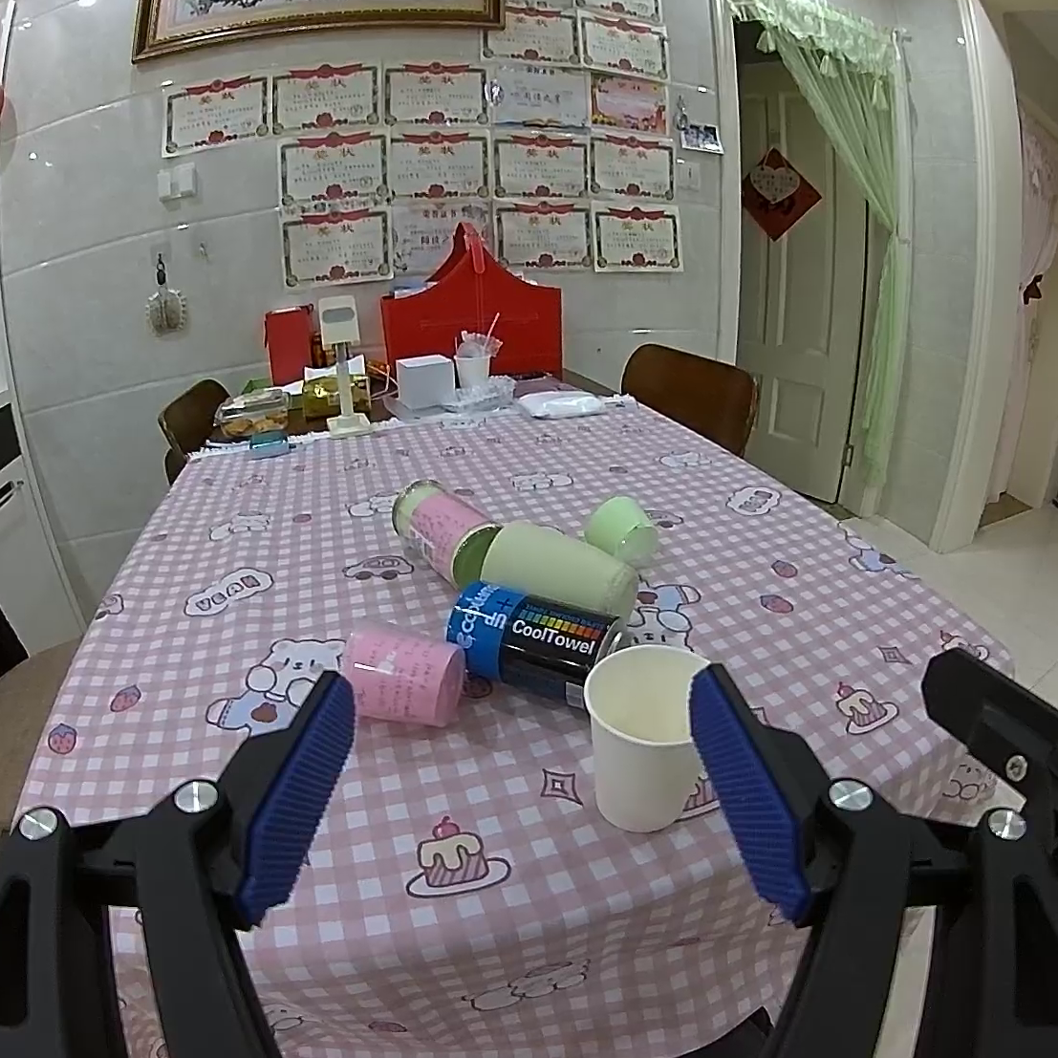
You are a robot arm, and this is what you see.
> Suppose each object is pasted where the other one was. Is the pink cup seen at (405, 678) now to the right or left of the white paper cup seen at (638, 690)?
right
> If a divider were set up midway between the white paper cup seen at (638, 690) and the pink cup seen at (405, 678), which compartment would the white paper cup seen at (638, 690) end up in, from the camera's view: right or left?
right
